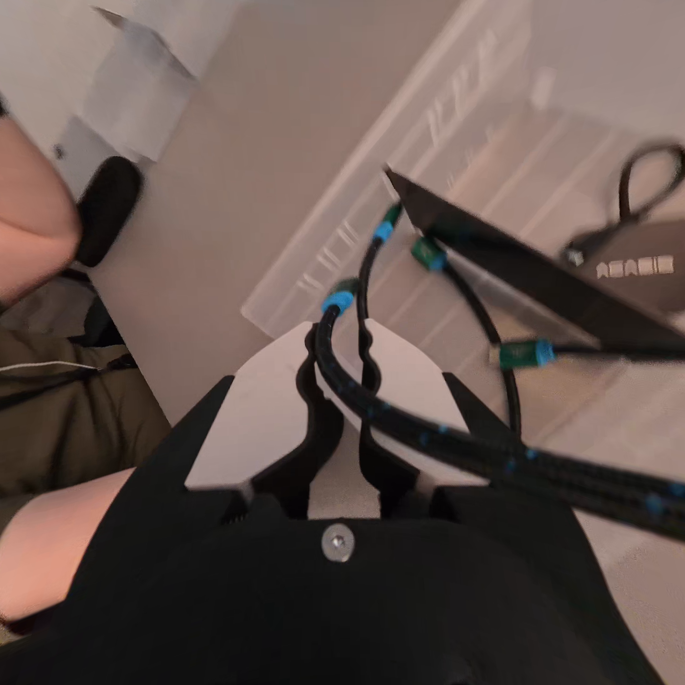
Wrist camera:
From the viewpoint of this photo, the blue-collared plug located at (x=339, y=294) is 140 millimeters away.
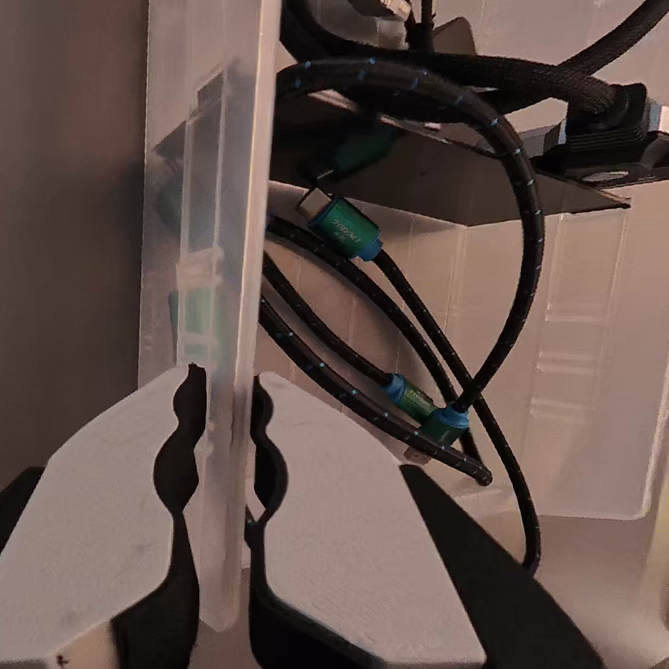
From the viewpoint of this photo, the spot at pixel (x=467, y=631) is 67 millimeters away.
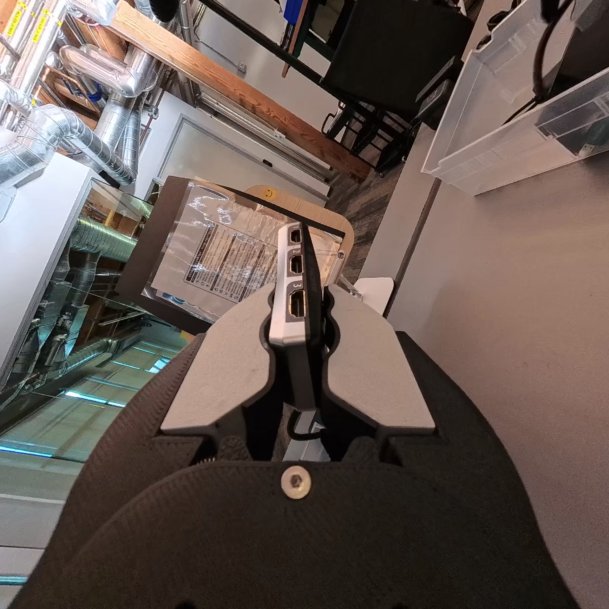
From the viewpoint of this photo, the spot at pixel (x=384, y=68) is 825 millimeters away.
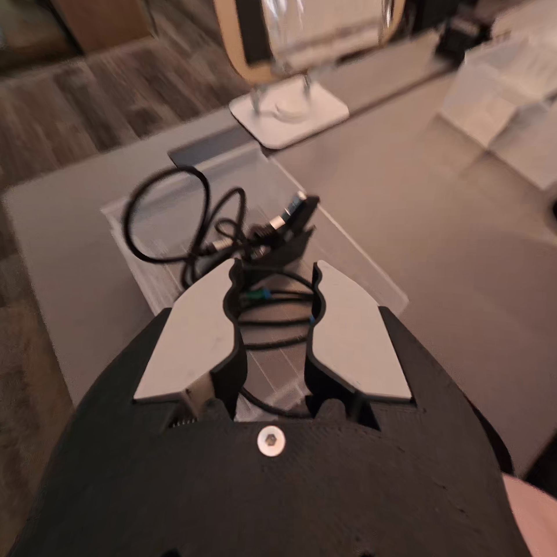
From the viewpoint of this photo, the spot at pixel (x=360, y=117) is 515 millimeters away.
